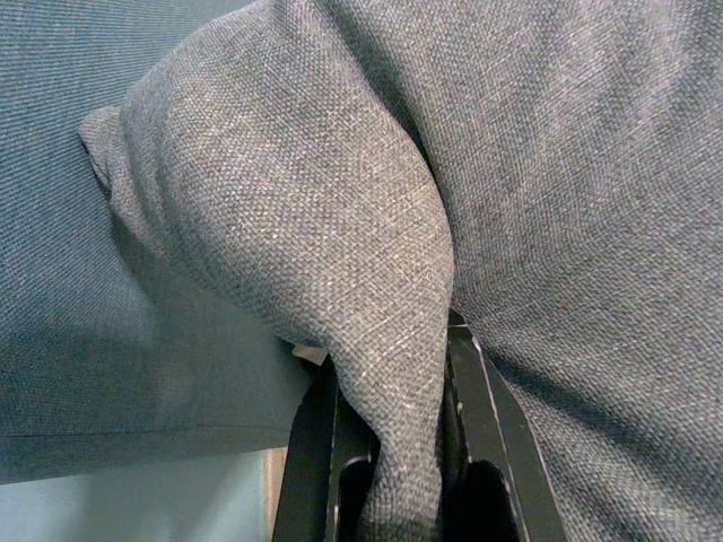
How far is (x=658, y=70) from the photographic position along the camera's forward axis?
3.61 inches

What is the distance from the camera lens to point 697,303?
0.080 meters

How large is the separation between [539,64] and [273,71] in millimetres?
52

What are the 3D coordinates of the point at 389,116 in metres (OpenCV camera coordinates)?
(0.005, -0.029, 0.088)

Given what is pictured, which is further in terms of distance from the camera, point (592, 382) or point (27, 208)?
point (27, 208)

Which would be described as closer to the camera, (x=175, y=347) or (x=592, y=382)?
(x=592, y=382)

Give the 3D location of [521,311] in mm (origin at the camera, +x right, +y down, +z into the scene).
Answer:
(32, 9, 96)

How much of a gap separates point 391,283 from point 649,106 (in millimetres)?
65

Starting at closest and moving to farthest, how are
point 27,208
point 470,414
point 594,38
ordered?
point 470,414 < point 594,38 < point 27,208

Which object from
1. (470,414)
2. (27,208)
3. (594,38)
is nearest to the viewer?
(470,414)

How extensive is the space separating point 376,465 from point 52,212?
0.568 ft

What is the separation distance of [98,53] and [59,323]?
0.111 metres

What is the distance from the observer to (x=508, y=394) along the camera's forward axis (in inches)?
2.81

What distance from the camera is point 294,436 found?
0.067 m

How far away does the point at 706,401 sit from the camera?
75 mm

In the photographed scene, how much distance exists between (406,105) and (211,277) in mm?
51

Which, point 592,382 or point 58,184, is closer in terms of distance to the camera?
point 592,382

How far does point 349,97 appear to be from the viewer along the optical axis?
0.285ft

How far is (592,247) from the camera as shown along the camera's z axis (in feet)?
0.292

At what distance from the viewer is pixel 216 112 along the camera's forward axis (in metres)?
0.091

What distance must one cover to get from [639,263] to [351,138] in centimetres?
5.8

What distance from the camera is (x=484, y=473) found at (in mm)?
64

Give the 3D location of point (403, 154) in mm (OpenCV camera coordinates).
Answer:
(7, -21, 84)
